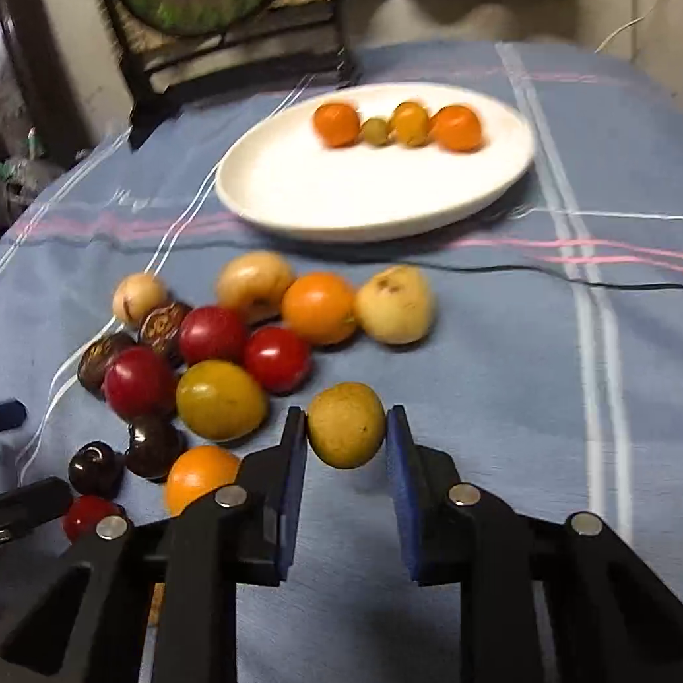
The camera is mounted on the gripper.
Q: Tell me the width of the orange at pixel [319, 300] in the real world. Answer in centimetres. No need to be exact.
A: 4 centimetres
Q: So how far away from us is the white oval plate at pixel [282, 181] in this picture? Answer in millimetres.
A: 331 millimetres
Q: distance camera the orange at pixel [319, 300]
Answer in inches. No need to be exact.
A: 8 inches
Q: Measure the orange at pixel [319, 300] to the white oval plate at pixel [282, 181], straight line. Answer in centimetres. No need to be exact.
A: 18 centimetres
